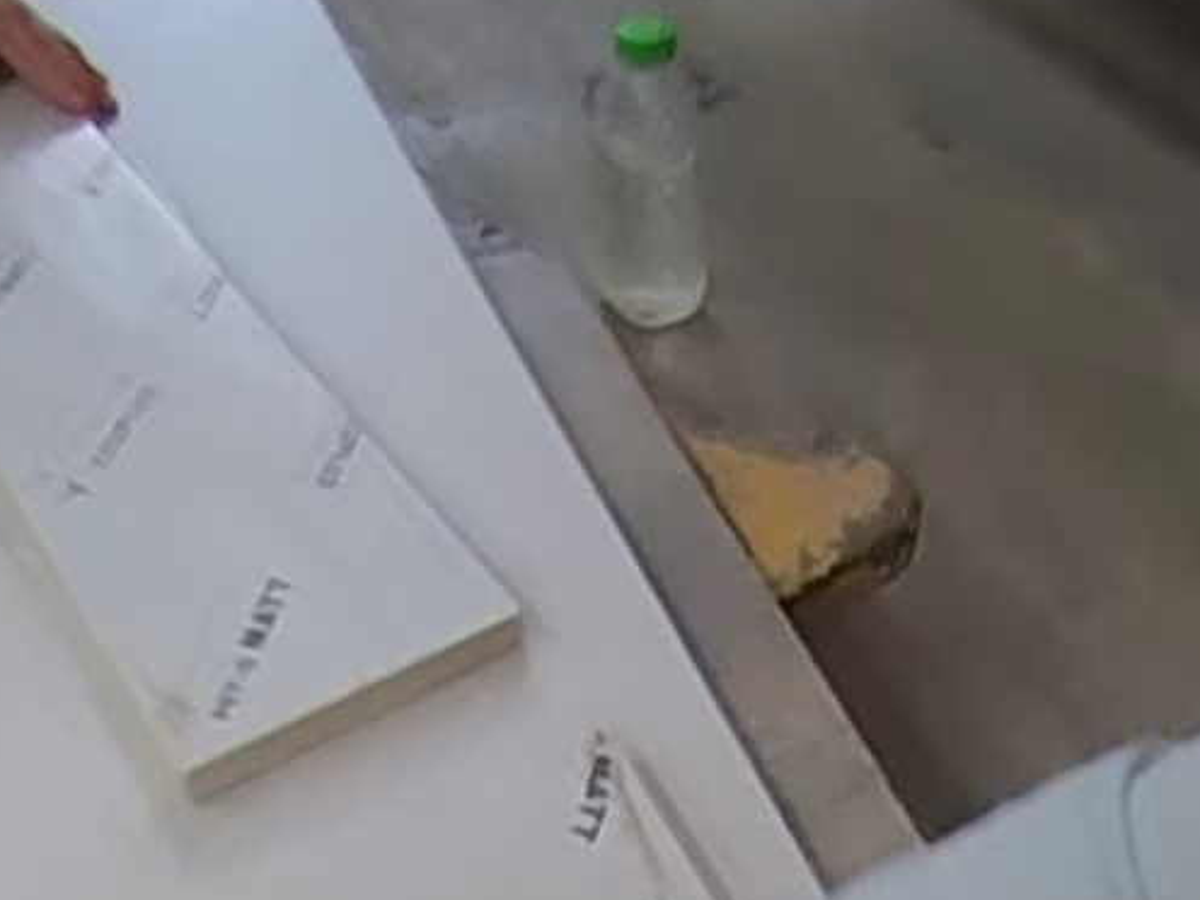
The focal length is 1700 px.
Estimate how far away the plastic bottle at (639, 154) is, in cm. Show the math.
Endpoints: (634, 15), (653, 332)
True span ~ 21.3 cm
Span in the image = sqrt((653 - 634)**2 + (332 - 15)**2) = 318 px
Distance = focal length * true span / span in the image = 1700 * 21.3 / 318 = 113.9 cm
